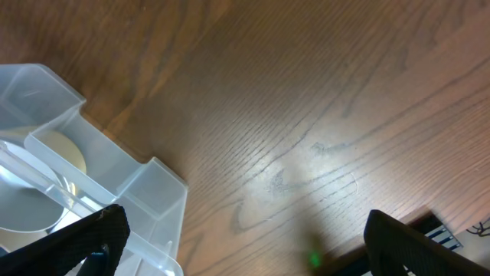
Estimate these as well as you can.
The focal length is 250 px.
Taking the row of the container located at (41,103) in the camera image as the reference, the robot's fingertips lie below it.
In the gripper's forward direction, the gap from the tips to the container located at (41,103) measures 8 inches.
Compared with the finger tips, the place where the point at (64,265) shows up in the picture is lower.
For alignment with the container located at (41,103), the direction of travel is left.
